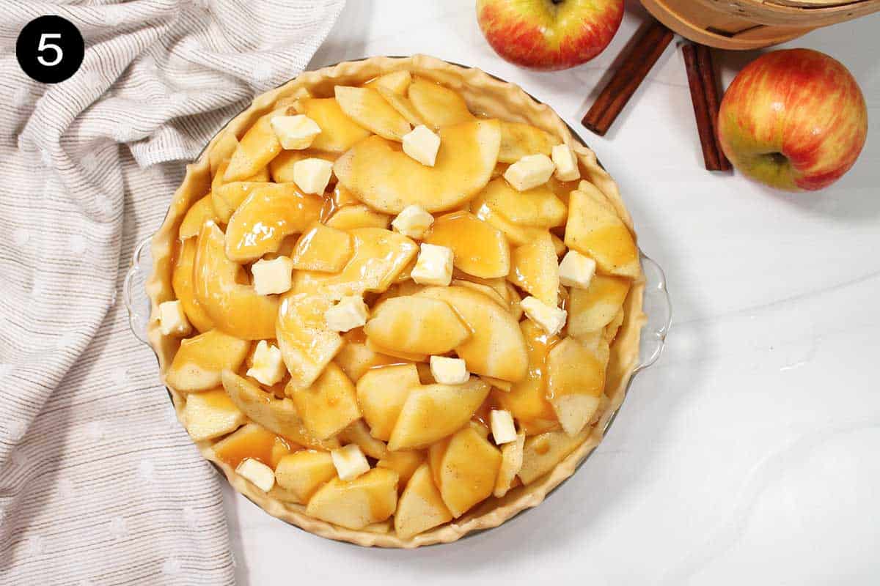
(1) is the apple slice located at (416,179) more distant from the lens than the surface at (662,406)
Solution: no
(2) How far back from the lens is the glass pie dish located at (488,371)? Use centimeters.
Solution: Close to 53.4 centimeters.
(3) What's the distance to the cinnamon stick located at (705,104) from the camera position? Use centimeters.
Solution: I'd estimate 63.8 centimeters.
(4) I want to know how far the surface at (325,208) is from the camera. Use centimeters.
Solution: I'd say 55.6 centimeters.
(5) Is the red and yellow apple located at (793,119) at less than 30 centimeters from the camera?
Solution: no
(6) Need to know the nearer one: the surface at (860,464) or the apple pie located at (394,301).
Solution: The closer one is the apple pie located at (394,301).
